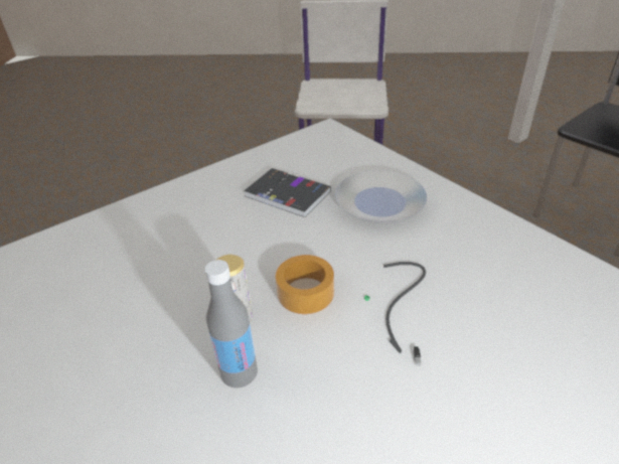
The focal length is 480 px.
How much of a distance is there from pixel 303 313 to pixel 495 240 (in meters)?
0.443

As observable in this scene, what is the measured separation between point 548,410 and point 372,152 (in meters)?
0.784

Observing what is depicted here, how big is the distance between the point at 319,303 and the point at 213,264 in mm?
277

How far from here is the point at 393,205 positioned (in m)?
1.111

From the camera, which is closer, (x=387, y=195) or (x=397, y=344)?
(x=397, y=344)

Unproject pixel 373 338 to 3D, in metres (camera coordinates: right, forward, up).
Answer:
(0.110, 0.826, -0.181)

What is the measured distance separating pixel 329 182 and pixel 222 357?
0.603 m

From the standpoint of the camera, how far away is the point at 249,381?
0.763 meters

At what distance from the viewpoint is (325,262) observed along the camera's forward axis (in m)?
0.908

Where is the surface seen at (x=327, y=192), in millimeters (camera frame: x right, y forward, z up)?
(43, 1161, 94)

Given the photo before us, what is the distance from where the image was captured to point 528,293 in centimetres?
89.3

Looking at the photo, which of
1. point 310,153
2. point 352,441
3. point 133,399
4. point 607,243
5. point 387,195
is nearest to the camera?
point 352,441

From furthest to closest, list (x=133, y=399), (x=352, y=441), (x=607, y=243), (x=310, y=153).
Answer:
(x=607, y=243)
(x=310, y=153)
(x=133, y=399)
(x=352, y=441)

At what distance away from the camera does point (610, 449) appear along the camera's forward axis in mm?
665

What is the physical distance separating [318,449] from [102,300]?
502mm

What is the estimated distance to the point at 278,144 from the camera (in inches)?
53.64

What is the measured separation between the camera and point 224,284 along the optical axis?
2.110 feet

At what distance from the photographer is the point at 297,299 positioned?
85.1 centimetres

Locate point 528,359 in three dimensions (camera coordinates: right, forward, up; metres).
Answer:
(0.354, 0.782, -0.206)

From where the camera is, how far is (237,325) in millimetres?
678

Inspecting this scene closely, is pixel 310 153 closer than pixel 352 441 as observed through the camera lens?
No

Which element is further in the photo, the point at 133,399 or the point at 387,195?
the point at 387,195

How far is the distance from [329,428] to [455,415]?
186 mm
